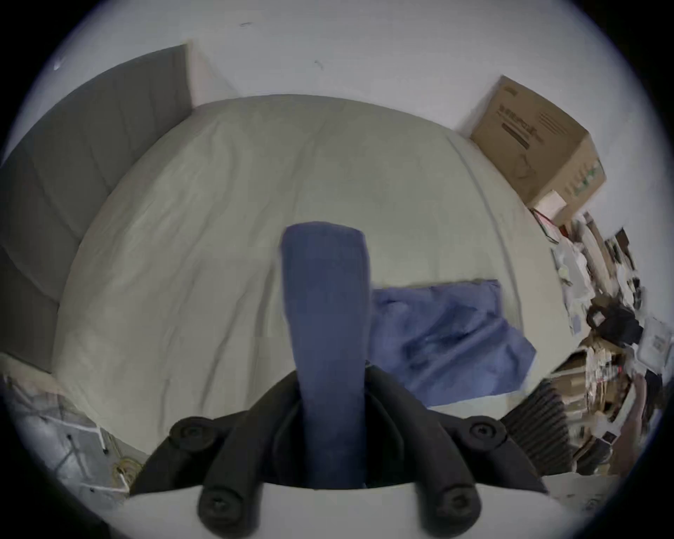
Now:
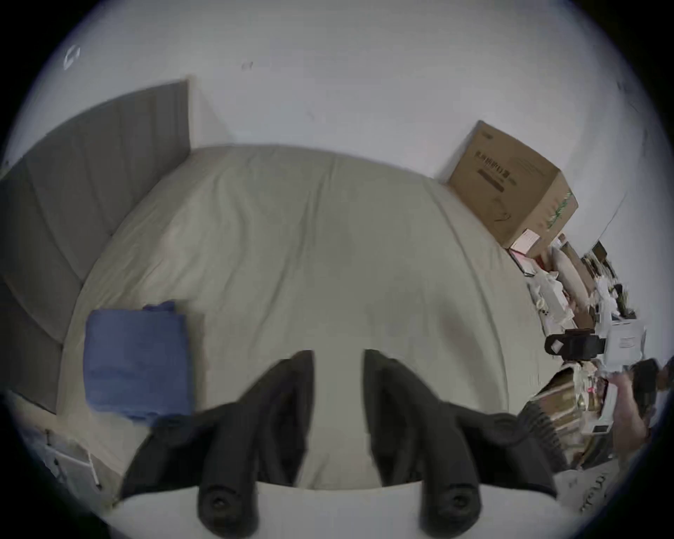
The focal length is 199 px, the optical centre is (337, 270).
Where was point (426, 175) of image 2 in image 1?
[446, 126]
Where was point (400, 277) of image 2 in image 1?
[408, 215]
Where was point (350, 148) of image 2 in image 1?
[361, 96]
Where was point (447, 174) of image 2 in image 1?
[469, 127]
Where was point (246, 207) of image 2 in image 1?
[240, 147]
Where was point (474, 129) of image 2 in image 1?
[496, 84]
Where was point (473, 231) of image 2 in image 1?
[496, 185]
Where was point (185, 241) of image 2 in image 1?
[174, 185]
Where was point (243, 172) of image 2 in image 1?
[242, 119]
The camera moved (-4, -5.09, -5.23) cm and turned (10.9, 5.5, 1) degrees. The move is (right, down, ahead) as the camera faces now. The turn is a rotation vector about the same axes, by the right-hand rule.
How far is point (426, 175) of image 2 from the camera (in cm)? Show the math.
In image 1: (446, 126)
Lens distortion: too large to triangulate
Depth by eye ≈ 106.6 cm
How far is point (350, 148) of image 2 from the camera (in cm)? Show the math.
In image 1: (361, 96)
Lens distortion: too large to triangulate
Depth by eye ≈ 90.3 cm
